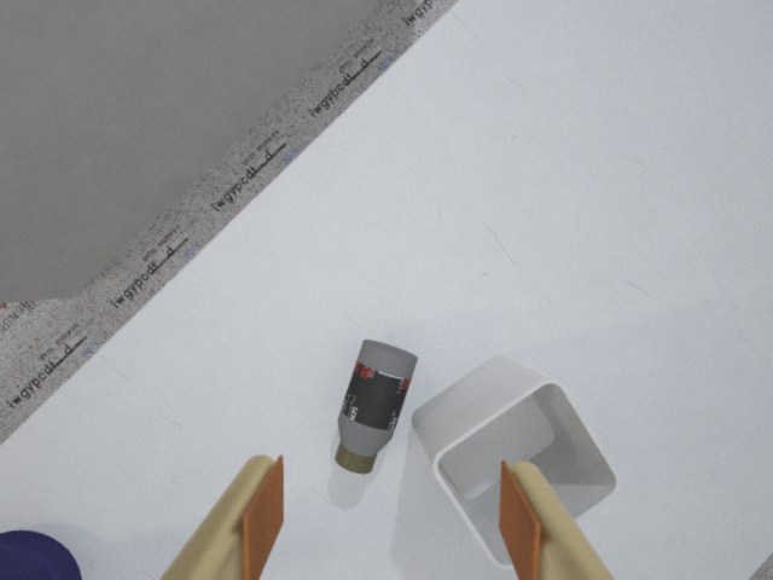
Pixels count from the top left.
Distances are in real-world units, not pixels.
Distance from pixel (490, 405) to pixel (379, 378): 3.0 inches
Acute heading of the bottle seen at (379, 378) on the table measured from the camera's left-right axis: 72 deg
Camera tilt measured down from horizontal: 84 deg
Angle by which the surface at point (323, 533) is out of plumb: 90 deg
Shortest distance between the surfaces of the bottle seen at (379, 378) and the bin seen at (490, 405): 0.6 inches
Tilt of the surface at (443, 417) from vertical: 0 deg
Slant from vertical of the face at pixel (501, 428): 90 deg
